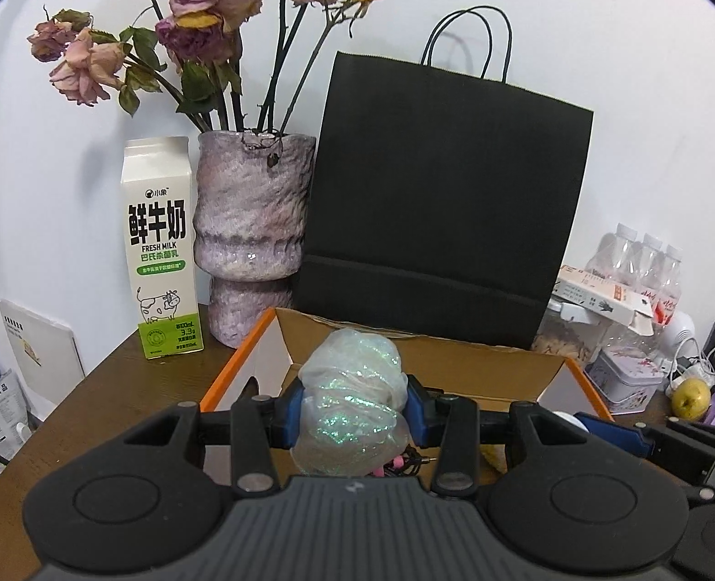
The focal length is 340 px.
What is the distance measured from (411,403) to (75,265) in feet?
2.25

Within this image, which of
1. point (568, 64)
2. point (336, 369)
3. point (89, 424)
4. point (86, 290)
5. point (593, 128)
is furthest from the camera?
point (86, 290)

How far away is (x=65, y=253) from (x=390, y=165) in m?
0.64

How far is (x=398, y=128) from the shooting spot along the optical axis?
0.906 ft

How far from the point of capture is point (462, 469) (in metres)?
0.06

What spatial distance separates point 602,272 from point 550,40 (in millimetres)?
323

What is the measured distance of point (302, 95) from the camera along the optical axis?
0.37m

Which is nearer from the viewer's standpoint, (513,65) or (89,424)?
(89,424)

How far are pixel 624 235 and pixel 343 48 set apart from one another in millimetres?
435

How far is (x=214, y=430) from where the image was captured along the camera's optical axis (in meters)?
0.09

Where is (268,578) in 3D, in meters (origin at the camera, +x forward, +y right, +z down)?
(0.034, -0.013, 0.041)

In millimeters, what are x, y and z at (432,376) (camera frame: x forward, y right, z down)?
(344, 79, 90)

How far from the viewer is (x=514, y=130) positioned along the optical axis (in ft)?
0.85

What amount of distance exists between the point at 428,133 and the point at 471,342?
0.689ft

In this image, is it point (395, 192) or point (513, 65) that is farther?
point (513, 65)

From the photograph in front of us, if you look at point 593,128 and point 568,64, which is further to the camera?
point 593,128

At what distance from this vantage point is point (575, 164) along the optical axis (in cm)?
25.2

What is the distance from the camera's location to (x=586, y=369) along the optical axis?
0.39 metres

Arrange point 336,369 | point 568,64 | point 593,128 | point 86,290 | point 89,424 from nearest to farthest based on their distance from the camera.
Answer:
point 336,369 → point 89,424 → point 568,64 → point 593,128 → point 86,290

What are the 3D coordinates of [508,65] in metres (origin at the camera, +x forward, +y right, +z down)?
(0.312, 0.180, -0.270)

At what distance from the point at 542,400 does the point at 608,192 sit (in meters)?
0.30

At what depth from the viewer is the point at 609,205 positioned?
0.37 m

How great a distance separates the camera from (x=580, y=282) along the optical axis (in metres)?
0.32
